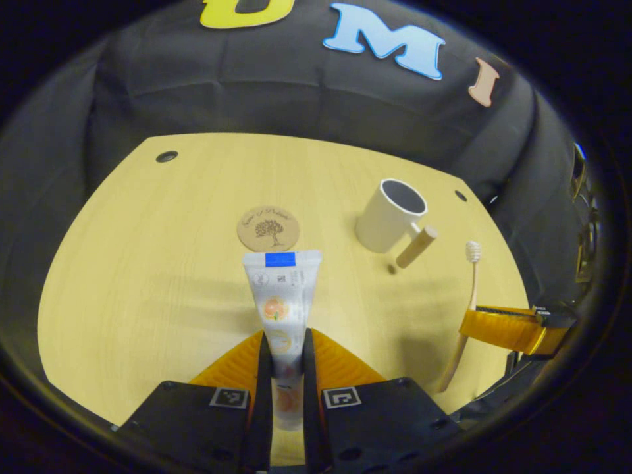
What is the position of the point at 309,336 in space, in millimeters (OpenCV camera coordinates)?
(-3, 74, 125)

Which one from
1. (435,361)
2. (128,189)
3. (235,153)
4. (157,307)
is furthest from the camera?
(235,153)

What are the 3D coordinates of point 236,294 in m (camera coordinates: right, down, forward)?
(-0.109, 0.091, 0.267)

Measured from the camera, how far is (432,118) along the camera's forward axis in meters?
0.617

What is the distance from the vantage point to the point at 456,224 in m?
0.517

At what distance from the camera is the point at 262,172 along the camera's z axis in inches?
18.54

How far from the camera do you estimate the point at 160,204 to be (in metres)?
0.330

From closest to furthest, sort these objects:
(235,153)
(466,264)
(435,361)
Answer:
(435,361), (466,264), (235,153)

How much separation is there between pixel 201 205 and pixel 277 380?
1.207 feet

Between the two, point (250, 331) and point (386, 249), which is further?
point (386, 249)

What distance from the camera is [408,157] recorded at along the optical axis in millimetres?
788

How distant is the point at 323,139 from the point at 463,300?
0.736 meters

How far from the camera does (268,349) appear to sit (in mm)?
104

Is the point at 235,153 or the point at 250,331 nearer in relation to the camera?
the point at 250,331

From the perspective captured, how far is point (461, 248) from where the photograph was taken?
45.2 centimetres

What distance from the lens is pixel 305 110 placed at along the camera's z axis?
0.624 m

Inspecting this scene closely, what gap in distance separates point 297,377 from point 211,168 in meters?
0.507

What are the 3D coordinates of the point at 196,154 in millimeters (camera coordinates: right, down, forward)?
(-319, -263, 471)

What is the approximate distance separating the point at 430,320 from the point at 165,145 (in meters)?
0.859

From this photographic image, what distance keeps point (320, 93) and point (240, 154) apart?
0.390m

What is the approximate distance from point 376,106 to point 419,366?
2.768ft

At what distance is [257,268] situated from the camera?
9.1 cm

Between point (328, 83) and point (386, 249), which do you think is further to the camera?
point (328, 83)
